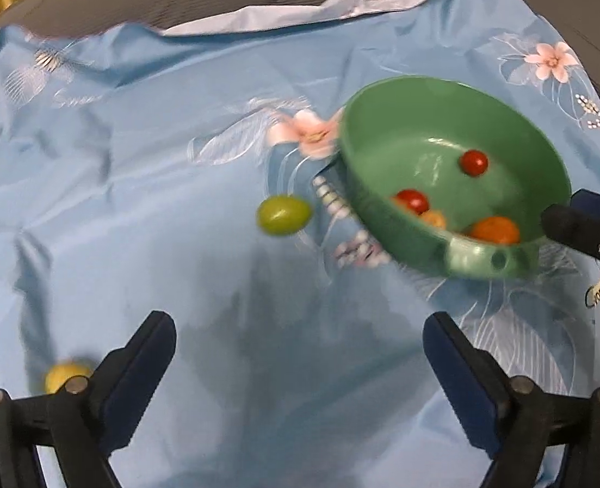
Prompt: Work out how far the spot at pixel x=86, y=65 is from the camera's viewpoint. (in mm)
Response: Roughly 368 mm.

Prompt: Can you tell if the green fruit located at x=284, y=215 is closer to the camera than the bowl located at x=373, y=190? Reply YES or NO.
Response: NO.

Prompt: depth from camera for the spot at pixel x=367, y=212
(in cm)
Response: It's 22.5 cm away.

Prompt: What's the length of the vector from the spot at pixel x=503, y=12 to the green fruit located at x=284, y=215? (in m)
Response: Roughly 0.685 m in a straight line.

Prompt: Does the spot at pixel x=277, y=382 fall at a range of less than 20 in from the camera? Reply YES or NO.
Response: YES.

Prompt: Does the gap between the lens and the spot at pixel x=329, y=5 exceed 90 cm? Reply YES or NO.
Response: NO.

